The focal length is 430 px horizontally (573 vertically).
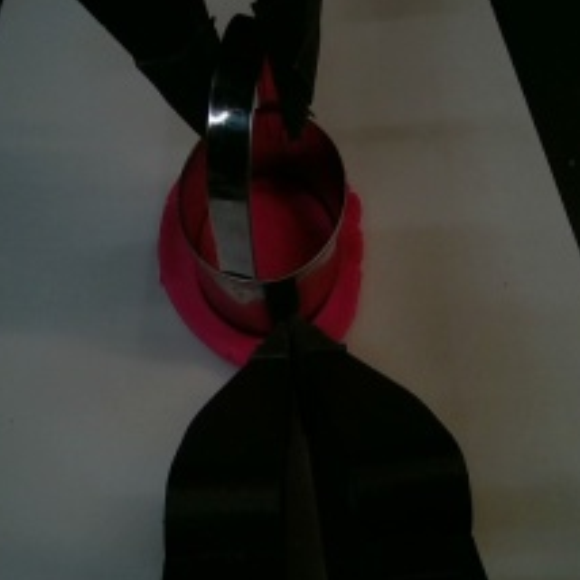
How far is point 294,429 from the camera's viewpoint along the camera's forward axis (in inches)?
4.87

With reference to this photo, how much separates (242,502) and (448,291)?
0.094 metres

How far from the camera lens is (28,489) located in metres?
0.123

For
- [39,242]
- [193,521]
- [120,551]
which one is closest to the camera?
[193,521]

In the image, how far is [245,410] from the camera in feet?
0.303

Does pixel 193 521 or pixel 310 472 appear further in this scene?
pixel 310 472

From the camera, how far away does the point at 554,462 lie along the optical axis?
0.395ft

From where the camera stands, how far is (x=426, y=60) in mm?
171

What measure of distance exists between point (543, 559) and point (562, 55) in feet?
0.468

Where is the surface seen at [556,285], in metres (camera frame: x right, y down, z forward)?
(0.085, -0.001, 0.138)

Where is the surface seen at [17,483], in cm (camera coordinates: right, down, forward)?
(-8.2, 4.4, 12.4)

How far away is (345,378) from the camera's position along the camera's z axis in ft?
0.339

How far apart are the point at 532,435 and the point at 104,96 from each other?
18.0cm

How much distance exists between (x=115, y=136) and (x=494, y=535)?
0.164 metres

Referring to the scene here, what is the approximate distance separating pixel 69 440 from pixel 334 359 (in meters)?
0.083

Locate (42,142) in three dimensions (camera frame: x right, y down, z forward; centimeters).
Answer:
(-10.0, -4.5, 16.6)

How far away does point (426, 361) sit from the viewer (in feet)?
0.430

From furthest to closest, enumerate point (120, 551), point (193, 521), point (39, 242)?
point (39, 242) > point (120, 551) > point (193, 521)

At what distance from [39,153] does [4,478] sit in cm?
9.4

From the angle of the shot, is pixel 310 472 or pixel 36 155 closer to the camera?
pixel 310 472

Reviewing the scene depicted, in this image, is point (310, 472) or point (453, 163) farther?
point (453, 163)

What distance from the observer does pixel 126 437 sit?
0.416 feet

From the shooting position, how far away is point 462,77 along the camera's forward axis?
16.8 centimetres
